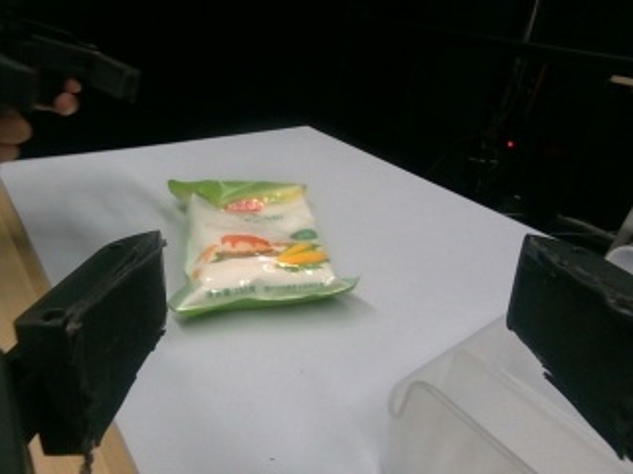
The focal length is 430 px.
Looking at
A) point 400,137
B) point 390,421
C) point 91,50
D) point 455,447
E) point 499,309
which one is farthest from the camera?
point 400,137

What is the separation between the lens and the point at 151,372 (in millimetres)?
276

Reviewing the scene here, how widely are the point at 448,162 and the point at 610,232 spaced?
89.7cm

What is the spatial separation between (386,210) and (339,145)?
9.34 inches

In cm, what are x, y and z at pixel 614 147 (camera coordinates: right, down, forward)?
(129.6, -39.3, 193.4)

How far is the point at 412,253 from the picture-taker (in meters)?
0.449

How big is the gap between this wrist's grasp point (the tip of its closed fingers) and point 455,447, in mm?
112

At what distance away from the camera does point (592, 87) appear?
1851mm

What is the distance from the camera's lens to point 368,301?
372 mm

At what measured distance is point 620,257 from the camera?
31.5 centimetres

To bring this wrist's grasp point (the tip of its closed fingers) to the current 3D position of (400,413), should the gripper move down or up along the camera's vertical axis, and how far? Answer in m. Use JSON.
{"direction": "down", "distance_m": 0.072}

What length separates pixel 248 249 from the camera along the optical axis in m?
0.345

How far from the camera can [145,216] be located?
0.451 meters

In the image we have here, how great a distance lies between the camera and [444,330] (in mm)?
349

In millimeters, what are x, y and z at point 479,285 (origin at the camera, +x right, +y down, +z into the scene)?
(153, 46, 411)

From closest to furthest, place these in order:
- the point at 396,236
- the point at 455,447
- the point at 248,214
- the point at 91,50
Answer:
the point at 455,447
the point at 91,50
the point at 248,214
the point at 396,236

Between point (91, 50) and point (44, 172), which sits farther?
point (44, 172)

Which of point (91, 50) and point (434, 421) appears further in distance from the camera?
point (91, 50)

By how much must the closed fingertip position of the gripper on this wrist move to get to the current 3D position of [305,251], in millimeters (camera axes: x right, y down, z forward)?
(-12, 4, 244)

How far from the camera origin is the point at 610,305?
0.234 feet

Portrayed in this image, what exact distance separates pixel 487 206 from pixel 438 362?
6.569 feet

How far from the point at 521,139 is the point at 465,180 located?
40.4cm

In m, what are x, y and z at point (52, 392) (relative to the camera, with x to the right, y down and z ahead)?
(-0.040, 0.024, 0.063)

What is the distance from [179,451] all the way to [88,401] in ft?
0.640

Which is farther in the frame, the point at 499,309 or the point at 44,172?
the point at 44,172

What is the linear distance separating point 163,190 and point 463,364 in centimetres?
39.9

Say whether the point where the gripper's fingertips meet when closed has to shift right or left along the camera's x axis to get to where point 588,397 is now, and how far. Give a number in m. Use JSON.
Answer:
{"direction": "right", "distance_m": 0.045}
